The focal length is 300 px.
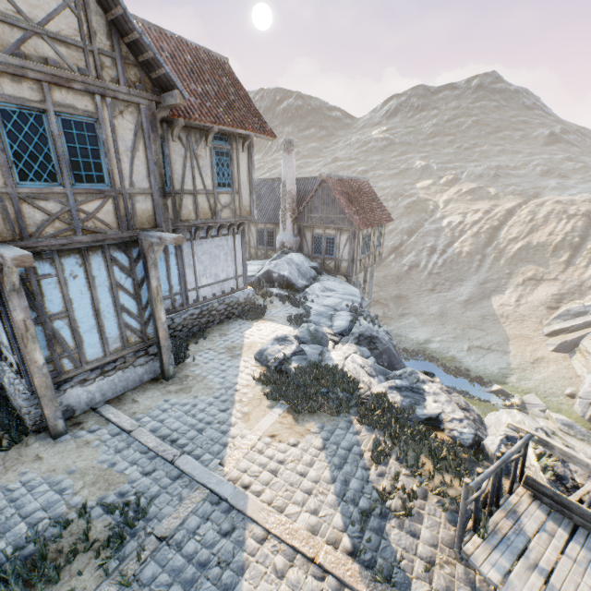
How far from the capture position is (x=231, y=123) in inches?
378

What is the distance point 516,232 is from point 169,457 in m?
49.8

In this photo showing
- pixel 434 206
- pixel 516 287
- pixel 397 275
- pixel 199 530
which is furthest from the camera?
pixel 434 206

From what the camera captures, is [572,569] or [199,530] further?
[199,530]

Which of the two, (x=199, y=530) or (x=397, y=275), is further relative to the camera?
(x=397, y=275)

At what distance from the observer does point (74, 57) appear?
5.62 metres

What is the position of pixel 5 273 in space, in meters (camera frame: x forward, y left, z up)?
(5.00, 4.91, 0.37)

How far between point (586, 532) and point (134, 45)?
37.3 ft

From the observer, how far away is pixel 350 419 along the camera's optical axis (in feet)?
22.7

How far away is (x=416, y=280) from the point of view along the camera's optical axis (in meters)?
39.3

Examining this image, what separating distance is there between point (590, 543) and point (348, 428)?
12.7 ft

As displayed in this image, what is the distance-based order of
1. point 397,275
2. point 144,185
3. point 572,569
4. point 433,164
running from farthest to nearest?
point 433,164 > point 397,275 > point 144,185 > point 572,569

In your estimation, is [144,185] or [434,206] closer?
[144,185]

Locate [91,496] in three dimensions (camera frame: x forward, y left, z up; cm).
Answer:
(514, 354, -350)

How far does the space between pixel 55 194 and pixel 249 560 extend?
722 centimetres

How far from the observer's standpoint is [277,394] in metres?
7.49

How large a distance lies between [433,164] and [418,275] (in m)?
44.0

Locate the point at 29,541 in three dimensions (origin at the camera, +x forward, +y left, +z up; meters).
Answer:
(4.45, 4.01, -3.71)

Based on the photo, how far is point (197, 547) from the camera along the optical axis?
4410 mm

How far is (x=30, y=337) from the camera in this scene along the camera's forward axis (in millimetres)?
5629

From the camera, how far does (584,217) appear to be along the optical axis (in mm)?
38781

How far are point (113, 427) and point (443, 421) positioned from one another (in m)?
7.47

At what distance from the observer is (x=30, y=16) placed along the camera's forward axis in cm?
506
